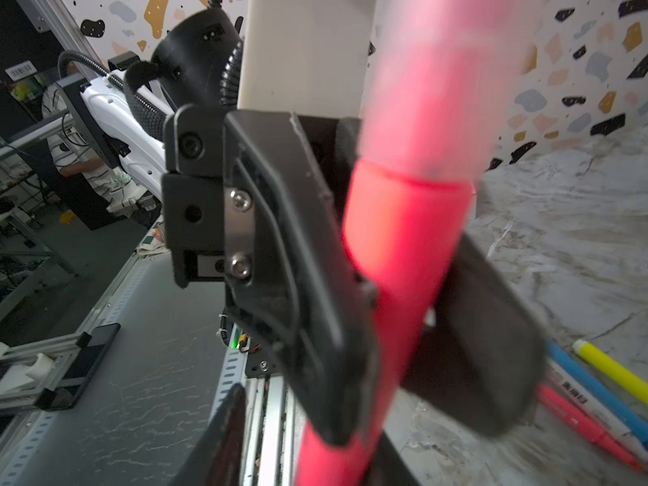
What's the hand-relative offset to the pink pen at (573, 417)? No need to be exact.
25 cm right, 16 cm down, 10 cm forward

